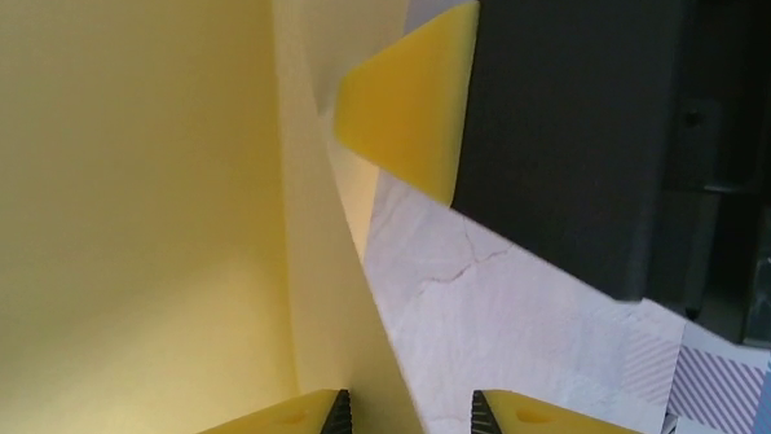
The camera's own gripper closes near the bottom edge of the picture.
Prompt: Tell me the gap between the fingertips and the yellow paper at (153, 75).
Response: 82mm

